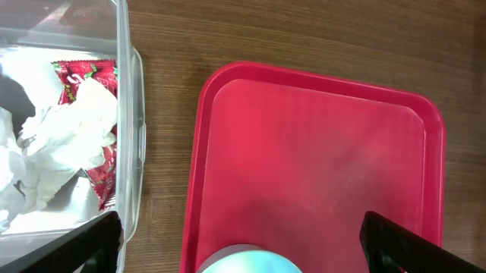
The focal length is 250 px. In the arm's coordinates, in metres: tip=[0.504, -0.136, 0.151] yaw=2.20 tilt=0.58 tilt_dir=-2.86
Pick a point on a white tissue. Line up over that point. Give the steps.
White tissue: at (64, 137)
Going straight down, the gripper lands at: (207, 184)
Error right in the picture: about -0.116 m
Error up in the picture: about 0.040 m
Picture right, in the arm's axes = (cos(yaw), sin(yaw)) = (cos(2.20), sin(2.20)) = (-0.589, 0.808)
Picture up, in the arm's axes = (-sin(yaw), cos(yaw)) = (-0.808, -0.589)
Move = error right * picture right + error up * picture up = -0.116 * (-0.589, 0.808) + 0.040 * (-0.808, -0.589) = (0.036, -0.117) m
New position = tip + move = (0.504, -0.136) + (0.036, -0.117) = (0.540, -0.253) m
Distance to move = sqrt(0.036^2 + (-0.117)^2) = 0.122 m
Lined up before moving (within 0.02 m)? 0.122 >= 0.02, so no
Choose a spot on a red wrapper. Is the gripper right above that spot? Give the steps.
Red wrapper: at (99, 69)
Going straight down, the gripper lands at: (207, 184)
Error right in the picture: about -0.096 m
Error up in the picture: about 0.099 m
Picture right, in the arm's axes = (cos(yaw), sin(yaw)) = (cos(2.20), sin(2.20)) = (-0.589, 0.808)
Picture up, in the arm's axes = (-sin(yaw), cos(yaw)) = (-0.808, -0.589)
Move = error right * picture right + error up * picture up = -0.096 * (-0.589, 0.808) + 0.099 * (-0.808, -0.589) = (-0.023, -0.136) m
New position = tip + move = (0.504, -0.136) + (-0.023, -0.136) = (0.481, -0.272) m
Distance to move = sqrt((-0.023)^2 + (-0.136)^2) = 0.138 m
Lined up (within 0.02 m)? 0.138 >= 0.02, so no
